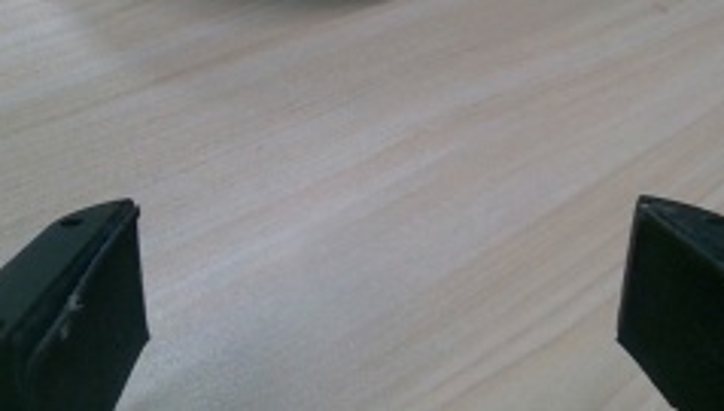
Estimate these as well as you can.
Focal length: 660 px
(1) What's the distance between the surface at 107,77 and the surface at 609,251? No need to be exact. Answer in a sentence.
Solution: The estimated distance from the surface at 609,251 to the surface at 107,77 is 143 mm.
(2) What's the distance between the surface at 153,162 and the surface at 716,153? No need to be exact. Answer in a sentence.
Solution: The estimated distance from the surface at 716,153 to the surface at 153,162 is 177 mm.
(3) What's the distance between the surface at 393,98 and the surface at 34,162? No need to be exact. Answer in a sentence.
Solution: The estimated distance from the surface at 34,162 to the surface at 393,98 is 98 mm.
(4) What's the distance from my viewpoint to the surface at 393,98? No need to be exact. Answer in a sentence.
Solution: Looking through the camera, the surface at 393,98 is about 192 mm away.
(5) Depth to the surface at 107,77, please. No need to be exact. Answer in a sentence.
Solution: In camera coordinates, the surface at 107,77 has a depth of 168 mm.
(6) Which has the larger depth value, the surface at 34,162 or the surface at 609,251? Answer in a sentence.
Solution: Given the surface at 34,162 and the surface at 609,251, the farther one from the lens is the surface at 609,251.
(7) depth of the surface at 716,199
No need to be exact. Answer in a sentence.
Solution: The distance between the lens and the surface at 716,199 is 210 mm.
